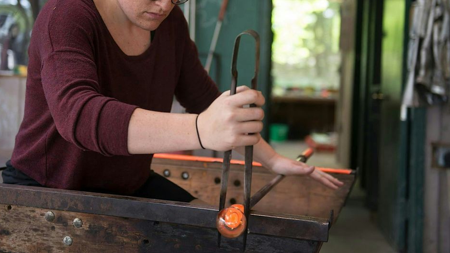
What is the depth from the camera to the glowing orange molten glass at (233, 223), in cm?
116.2
